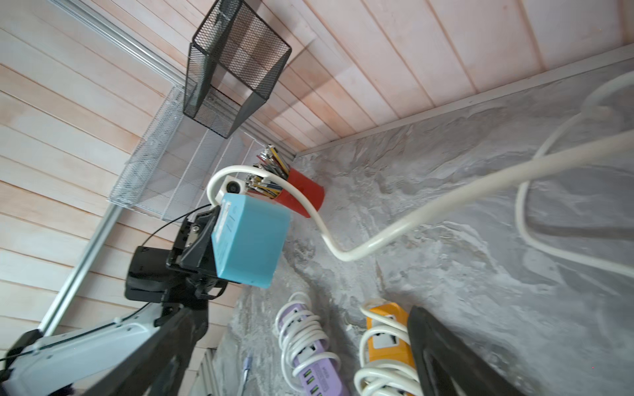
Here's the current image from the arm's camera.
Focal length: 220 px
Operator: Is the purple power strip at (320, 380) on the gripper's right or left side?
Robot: right
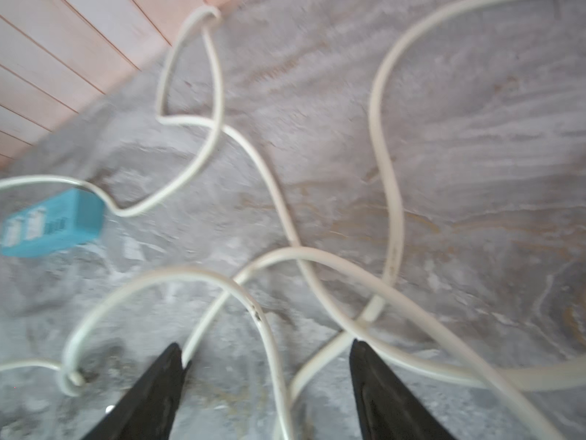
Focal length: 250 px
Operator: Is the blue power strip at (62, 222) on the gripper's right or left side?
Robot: left
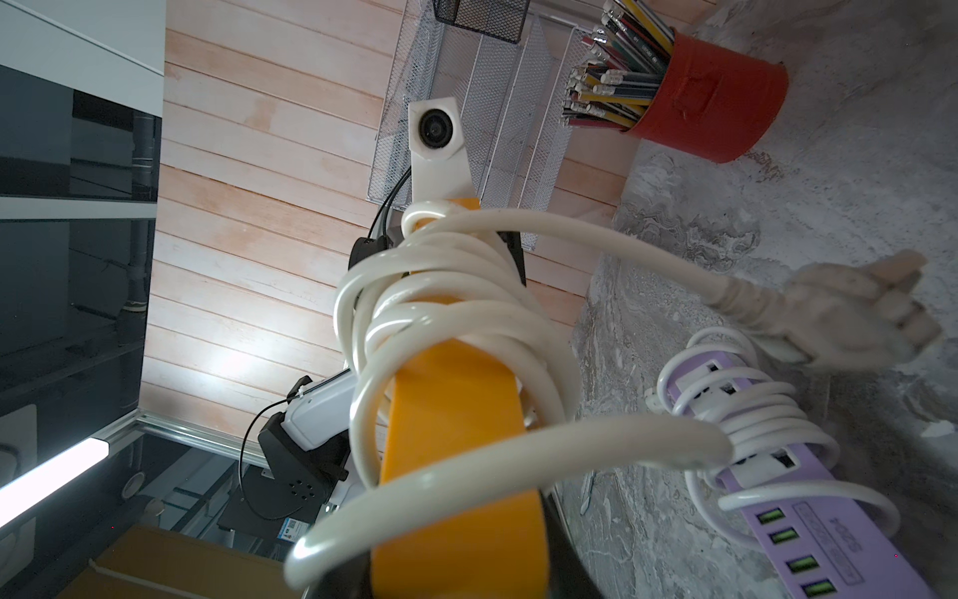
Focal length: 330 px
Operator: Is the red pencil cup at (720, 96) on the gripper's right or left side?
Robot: right
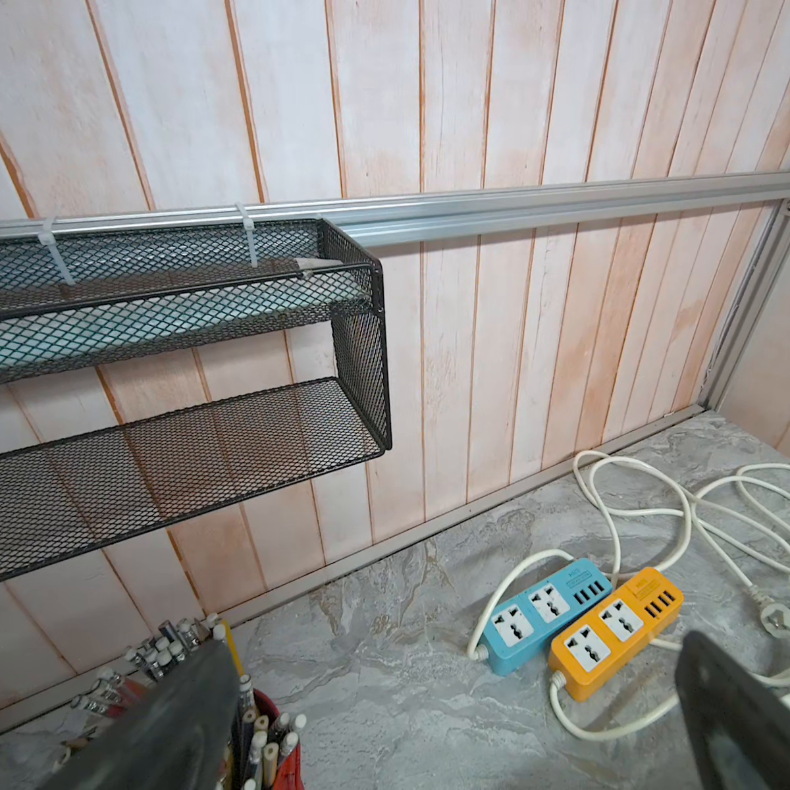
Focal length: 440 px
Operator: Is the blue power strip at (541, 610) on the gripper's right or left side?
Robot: right
